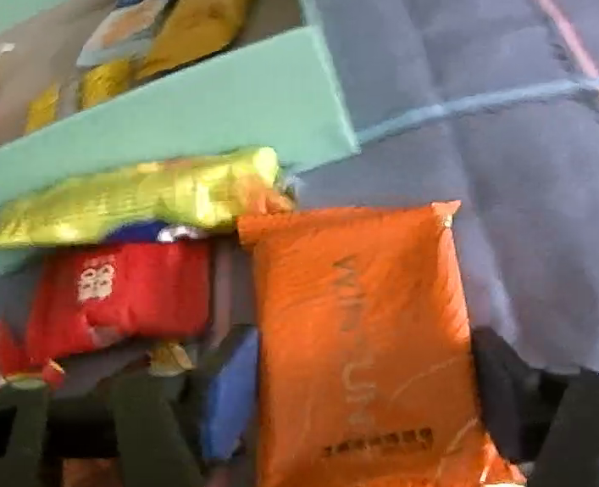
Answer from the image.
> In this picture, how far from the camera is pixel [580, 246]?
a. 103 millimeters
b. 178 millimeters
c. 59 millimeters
b. 178 millimeters
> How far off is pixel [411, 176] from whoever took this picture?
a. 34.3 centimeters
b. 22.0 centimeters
b. 22.0 centimeters
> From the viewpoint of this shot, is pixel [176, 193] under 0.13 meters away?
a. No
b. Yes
a. No
